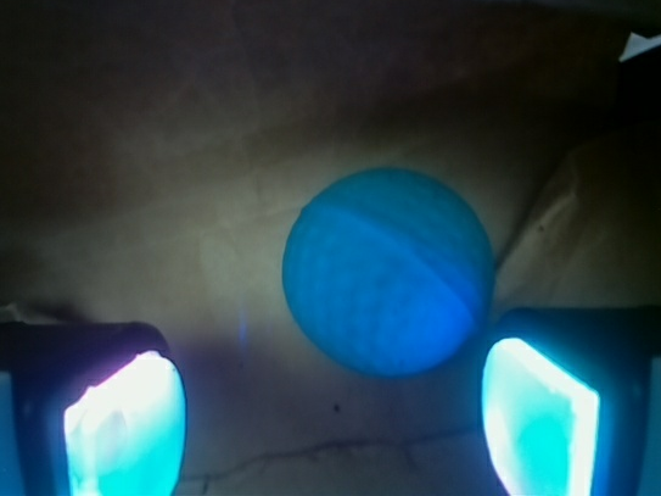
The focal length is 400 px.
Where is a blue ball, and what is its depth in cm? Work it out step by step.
Position in the image: (386, 269)
Edges: (314, 197), (462, 345)
Size in pixels = sqrt((462 - 314)^2 + (345 - 197)^2) = 209 px
Physical size ≈ 3.6 cm
Distance = focal length * physical size / size in pixels = 400 * 3.6 / 209 = 6.9 cm
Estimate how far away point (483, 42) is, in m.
0.085
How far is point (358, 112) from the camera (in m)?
0.096
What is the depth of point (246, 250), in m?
0.103
